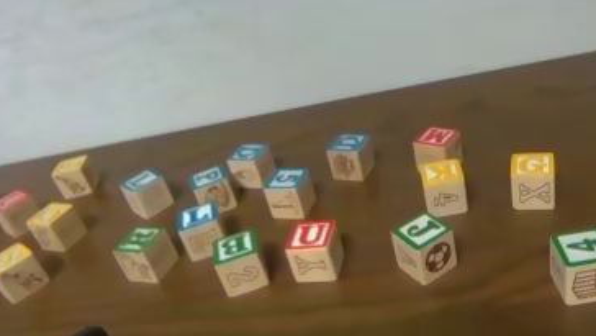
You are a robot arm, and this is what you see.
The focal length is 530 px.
Looking at the spot at pixel (81, 46) and the spot at pixel (482, 123), the one further back is the spot at pixel (81, 46).
The spot at pixel (261, 233) is at a depth of 436 millimetres.
Straight-line distance, the spot at pixel (81, 46) to the spot at pixel (261, 233): 339 millimetres.
Seen from the camera, the spot at pixel (179, 282) lies at a depth of 410 millimetres.
The distance between the lens and the spot at pixel (354, 186) is 460 millimetres.
The spot at pixel (30, 292) and the spot at pixel (354, 186) are 270 millimetres apart.
Seen from the camera, the spot at pixel (554, 97) lies at a depth of 502 millimetres.
